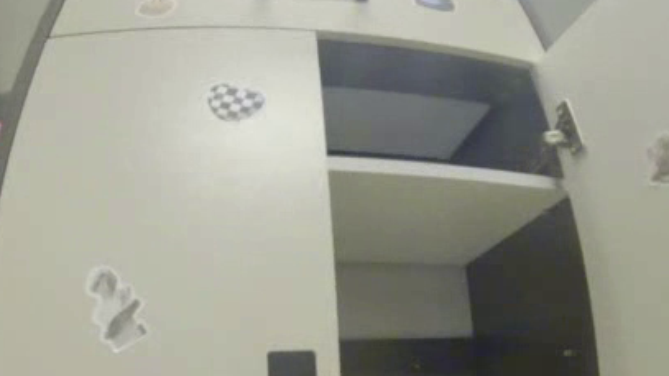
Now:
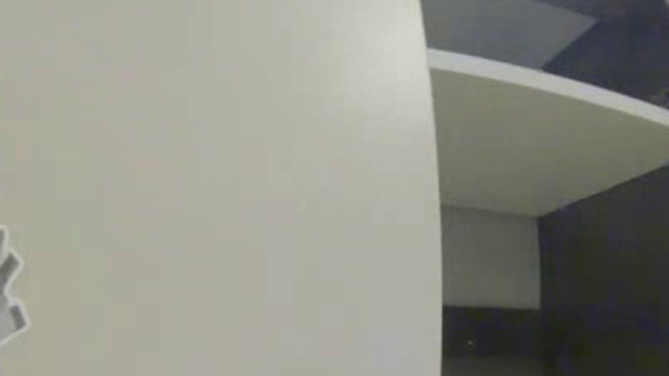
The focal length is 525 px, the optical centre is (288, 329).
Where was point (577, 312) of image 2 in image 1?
[497, 336]
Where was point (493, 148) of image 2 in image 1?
[409, 218]
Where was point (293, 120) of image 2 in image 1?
[261, 223]
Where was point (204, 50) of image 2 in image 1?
[210, 182]
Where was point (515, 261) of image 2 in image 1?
[450, 300]
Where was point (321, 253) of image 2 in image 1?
[279, 294]
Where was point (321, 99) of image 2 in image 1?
[276, 210]
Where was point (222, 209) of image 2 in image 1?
[226, 273]
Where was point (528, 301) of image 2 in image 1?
[462, 330]
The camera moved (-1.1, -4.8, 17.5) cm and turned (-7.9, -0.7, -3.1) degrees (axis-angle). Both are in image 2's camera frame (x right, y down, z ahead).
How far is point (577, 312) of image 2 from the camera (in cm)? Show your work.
In image 1: (497, 336)
Lens distortion: too large to triangulate
Estimated depth ≈ 49.4 cm
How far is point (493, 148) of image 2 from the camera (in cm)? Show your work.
In image 1: (409, 218)
Lens distortion: too large to triangulate
Estimated depth ≈ 37.3 cm
